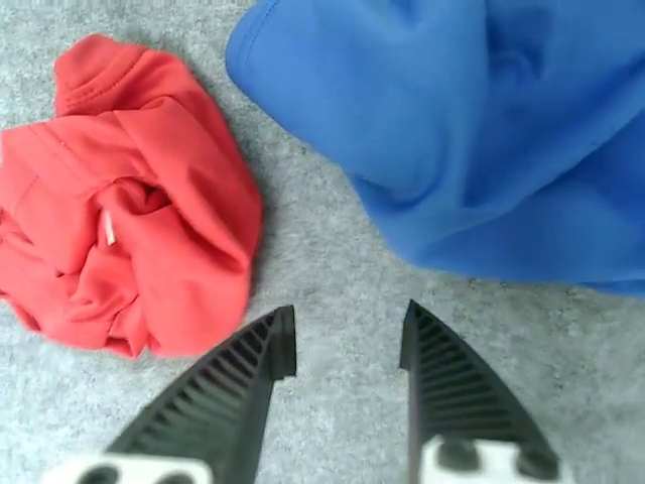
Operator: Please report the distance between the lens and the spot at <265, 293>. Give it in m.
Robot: 0.262 m, roughly.
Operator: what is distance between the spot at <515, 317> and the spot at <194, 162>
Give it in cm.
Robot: It comes to 18.9 cm.
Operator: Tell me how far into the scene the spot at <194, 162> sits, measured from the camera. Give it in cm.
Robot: 20.4 cm, roughly.
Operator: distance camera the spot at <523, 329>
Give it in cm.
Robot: Roughly 25.5 cm from the viewpoint.
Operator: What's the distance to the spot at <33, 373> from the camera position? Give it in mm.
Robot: 278 mm from the camera.
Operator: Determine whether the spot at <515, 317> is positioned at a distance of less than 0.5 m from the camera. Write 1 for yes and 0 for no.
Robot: 1
